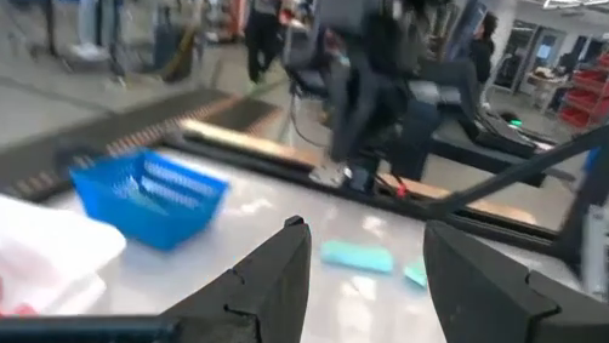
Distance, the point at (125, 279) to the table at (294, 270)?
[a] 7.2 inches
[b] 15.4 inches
b
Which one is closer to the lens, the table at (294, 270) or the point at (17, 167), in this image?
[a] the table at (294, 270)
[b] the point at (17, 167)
a
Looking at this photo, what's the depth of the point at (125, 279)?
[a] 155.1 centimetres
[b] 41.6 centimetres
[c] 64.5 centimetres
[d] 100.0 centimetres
b
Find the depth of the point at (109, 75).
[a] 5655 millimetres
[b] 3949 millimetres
b
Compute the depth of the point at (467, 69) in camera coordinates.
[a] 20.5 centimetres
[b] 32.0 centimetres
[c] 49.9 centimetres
b
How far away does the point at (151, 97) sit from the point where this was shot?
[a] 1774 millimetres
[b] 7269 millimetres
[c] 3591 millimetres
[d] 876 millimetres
c
